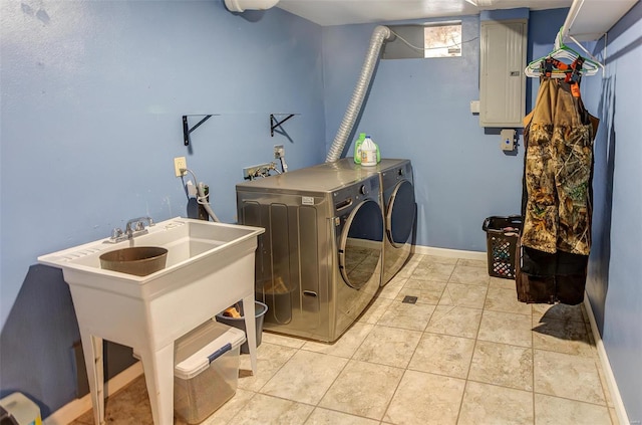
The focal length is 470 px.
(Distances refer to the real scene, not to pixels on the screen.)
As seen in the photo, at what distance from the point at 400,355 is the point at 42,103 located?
2.08m

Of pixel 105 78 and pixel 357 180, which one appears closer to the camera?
pixel 105 78

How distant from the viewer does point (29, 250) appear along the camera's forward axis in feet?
6.03

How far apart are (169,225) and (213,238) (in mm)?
238

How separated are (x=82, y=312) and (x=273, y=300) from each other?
3.66ft

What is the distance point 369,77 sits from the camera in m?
3.87

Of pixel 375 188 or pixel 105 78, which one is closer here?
pixel 105 78

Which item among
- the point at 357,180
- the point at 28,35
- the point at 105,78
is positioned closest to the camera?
the point at 28,35

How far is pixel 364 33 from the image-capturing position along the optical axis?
3.99 metres

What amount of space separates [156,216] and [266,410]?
111cm

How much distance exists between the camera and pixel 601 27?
7.29ft

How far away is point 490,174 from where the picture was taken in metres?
3.85

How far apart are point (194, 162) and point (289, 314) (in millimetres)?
1040

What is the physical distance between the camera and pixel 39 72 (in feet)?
6.02

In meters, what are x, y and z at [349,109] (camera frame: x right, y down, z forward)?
(0.24, -0.87, 3.90)

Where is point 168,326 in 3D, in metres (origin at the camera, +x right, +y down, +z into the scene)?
(-0.57, 0.43, 1.75)

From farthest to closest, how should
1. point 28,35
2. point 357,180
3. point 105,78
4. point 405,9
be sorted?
point 405,9 > point 357,180 > point 105,78 > point 28,35

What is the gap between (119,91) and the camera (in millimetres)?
2178

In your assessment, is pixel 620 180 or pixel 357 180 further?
pixel 357 180

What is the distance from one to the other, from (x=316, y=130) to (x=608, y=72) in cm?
229

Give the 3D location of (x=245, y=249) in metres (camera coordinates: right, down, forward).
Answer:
(-0.35, 0.17, 2.13)

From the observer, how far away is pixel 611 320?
2178 mm

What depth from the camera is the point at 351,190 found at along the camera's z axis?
2.67 meters
